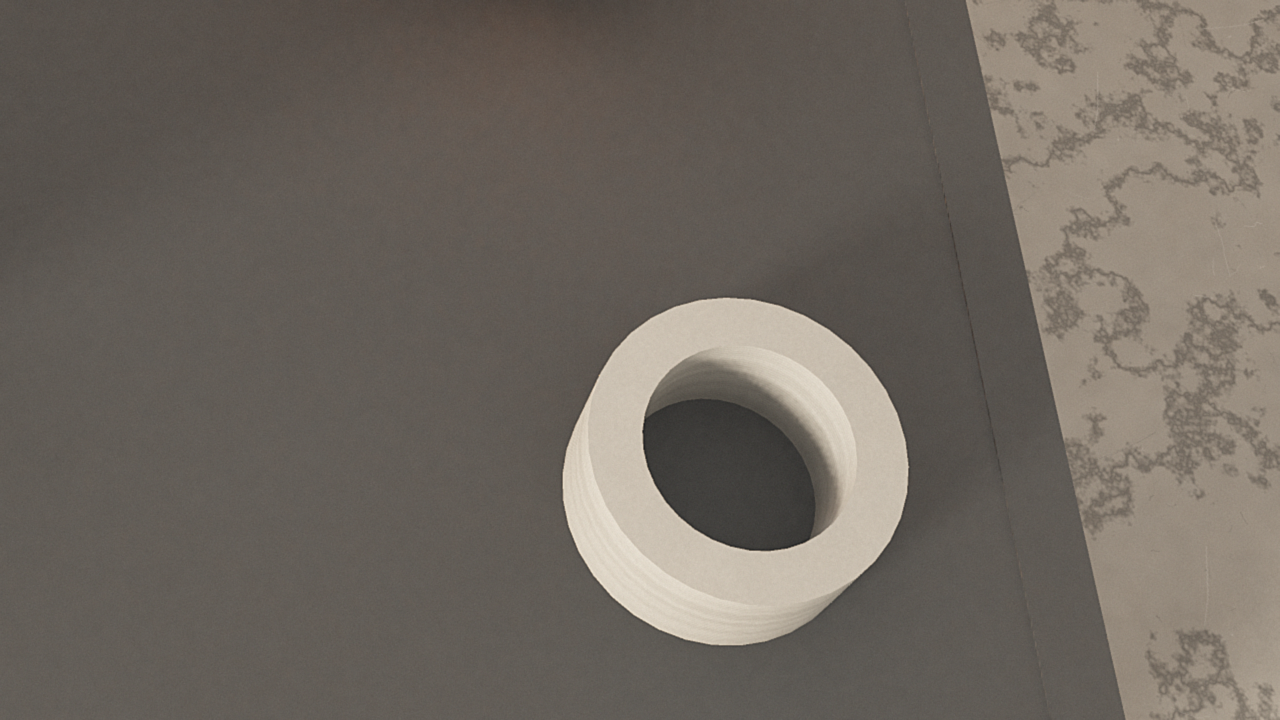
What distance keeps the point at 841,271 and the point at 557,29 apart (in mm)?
64

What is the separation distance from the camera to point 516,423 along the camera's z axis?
25.3 centimetres

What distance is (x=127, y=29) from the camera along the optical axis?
26.8 centimetres

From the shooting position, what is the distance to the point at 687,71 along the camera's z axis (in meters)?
0.29

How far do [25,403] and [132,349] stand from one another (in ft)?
0.06

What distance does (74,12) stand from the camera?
0.27 metres

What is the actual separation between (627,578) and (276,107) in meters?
0.10

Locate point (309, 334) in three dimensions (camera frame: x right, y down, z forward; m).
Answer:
(-0.050, -0.004, 0.251)

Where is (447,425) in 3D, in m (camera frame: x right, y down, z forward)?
(-0.029, 0.010, 0.250)

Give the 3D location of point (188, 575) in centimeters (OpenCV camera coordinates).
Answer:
(-6.3, 3.0, 23.1)

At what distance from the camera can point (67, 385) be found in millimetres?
239

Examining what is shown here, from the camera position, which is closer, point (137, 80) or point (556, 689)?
point (556, 689)

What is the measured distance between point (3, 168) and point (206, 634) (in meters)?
0.08

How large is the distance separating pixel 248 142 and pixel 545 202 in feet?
0.16

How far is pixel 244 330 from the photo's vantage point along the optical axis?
0.818 ft

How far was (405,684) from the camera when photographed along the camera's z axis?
0.23 meters

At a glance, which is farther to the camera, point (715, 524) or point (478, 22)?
point (478, 22)

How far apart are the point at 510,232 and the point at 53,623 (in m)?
0.09

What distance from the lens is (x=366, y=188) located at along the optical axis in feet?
0.87

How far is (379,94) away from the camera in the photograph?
0.896ft
